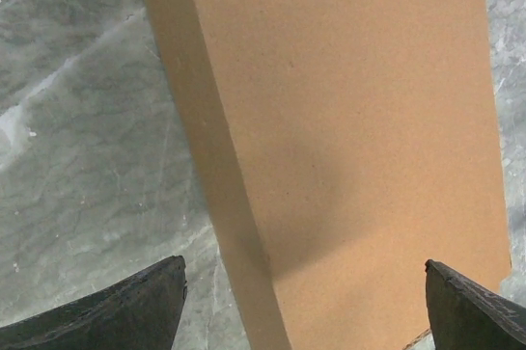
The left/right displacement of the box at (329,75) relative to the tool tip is 0.9 cm right.
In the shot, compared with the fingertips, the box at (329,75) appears higher.
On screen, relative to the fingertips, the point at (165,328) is lower.
